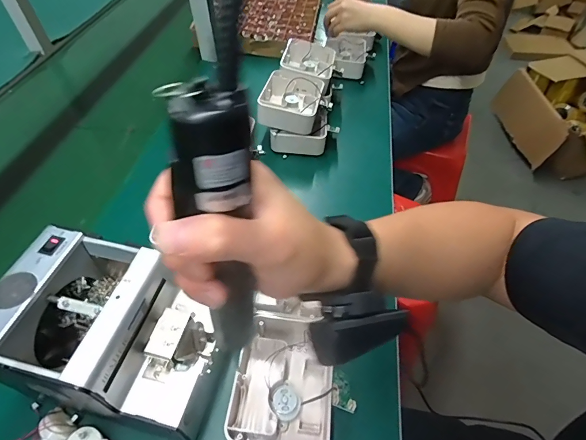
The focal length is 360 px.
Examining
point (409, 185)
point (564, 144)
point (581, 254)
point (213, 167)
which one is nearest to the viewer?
point (213, 167)

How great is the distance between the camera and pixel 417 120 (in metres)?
1.007

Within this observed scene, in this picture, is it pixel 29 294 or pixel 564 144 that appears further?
pixel 564 144

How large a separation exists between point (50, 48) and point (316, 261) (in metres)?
1.035

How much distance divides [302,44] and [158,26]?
22.22 inches

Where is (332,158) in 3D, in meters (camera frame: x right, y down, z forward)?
(0.072, -0.113, 0.658)

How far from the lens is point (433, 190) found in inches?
47.08

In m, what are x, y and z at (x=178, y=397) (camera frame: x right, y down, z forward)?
(-0.101, 0.157, 0.318)

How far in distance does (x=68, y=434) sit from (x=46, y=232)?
0.625 feet

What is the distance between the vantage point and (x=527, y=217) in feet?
1.117

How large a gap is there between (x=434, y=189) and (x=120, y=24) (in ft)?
3.532

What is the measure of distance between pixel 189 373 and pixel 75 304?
0.117 meters

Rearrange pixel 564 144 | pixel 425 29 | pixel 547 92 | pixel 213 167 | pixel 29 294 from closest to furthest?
pixel 213 167 < pixel 29 294 < pixel 425 29 < pixel 564 144 < pixel 547 92

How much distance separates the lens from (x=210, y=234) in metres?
0.168

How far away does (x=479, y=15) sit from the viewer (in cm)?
65.5

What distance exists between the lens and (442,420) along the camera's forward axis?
46.2 cm

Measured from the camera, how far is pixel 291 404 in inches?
13.93

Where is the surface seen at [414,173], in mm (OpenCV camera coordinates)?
(394, -152, 1166)

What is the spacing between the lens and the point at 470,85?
3.020ft

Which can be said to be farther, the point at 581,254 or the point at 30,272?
the point at 30,272

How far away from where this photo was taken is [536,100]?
1.629 meters

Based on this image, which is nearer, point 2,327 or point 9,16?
point 2,327
